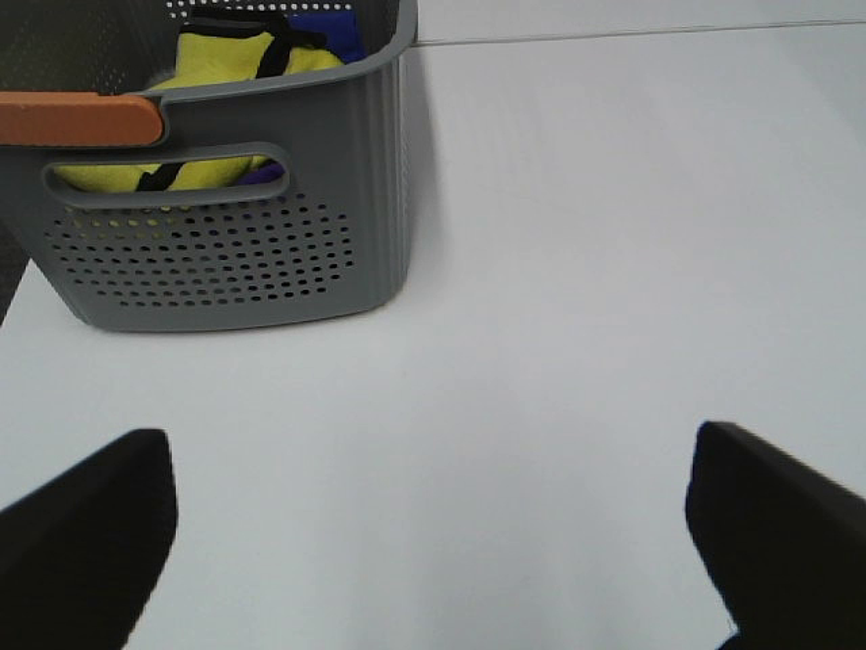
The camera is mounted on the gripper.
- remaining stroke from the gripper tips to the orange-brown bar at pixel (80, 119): 196mm
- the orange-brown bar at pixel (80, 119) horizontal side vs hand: left
